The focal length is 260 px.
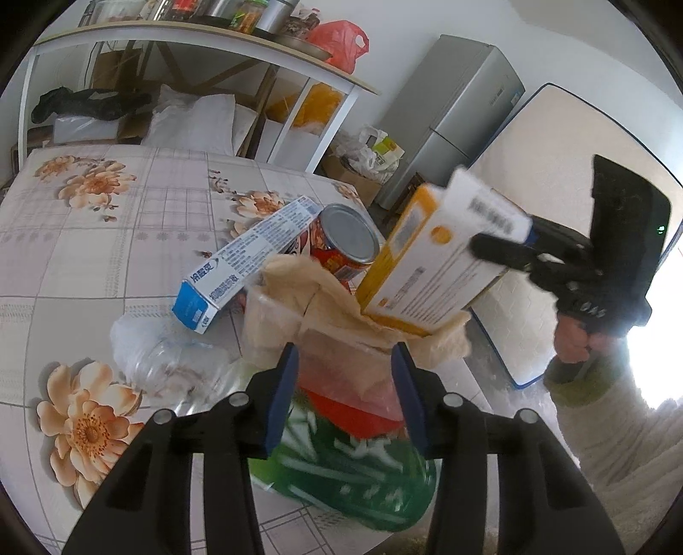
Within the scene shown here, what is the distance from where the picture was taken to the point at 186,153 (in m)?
0.364

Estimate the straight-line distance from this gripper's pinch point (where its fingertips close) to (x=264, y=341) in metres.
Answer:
0.067

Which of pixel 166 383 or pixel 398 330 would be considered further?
pixel 398 330

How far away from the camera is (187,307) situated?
0.164 m

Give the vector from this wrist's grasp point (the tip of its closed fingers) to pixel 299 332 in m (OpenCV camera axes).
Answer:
(-0.028, -0.005, 0.040)

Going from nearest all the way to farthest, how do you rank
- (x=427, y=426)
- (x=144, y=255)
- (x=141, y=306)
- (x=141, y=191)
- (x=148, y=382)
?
1. (x=427, y=426)
2. (x=148, y=382)
3. (x=141, y=306)
4. (x=144, y=255)
5. (x=141, y=191)

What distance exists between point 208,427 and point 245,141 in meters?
1.443

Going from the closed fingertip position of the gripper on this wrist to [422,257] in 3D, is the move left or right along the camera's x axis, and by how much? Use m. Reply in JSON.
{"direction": "right", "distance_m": 0.053}

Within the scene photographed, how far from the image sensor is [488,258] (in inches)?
5.90

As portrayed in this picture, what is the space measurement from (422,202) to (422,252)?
0.032 meters

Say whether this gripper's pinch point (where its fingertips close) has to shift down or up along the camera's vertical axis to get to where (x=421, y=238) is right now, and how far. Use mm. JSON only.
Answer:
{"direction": "up", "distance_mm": 65}

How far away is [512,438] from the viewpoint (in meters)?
0.061

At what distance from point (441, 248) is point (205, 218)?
27.4 cm

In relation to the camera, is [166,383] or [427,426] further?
[166,383]

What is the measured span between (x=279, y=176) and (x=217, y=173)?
0.403 ft

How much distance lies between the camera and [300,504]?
13.9 centimetres

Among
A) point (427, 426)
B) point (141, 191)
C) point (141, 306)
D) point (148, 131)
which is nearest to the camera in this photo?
point (427, 426)

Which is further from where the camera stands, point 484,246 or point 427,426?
point 484,246

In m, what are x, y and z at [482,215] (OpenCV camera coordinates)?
(0.087, -0.045, 0.142)

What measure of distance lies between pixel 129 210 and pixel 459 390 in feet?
1.553

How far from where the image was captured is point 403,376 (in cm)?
10.6

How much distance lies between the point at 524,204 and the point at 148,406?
1891mm

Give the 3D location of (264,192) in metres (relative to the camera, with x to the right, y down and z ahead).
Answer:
(-0.123, -0.154, 0.393)

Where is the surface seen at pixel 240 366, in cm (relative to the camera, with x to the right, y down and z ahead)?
(-8.1, 6.2, 19.3)

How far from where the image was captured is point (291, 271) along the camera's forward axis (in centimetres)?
18.3

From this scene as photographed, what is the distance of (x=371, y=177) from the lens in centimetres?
147.5

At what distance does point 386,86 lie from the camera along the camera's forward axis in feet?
5.464
